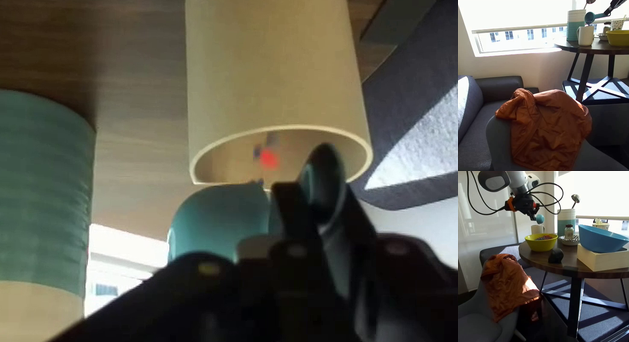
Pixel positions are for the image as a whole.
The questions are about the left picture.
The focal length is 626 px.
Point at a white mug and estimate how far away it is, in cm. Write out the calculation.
Pixel: (275, 51)
Endpoints: (186, 64), (356, 57)
Size in the image = sqrt((356 - 186)^2 + (64 - 57)^2) = 170 px
Actual size ≈ 7.7 cm
Distance from the camera = focal length * actual size / size in the image = 626 * 7.7 / 170 = 28.4 cm
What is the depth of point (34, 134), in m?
0.43
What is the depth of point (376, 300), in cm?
12.0
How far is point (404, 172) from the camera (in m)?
1.68
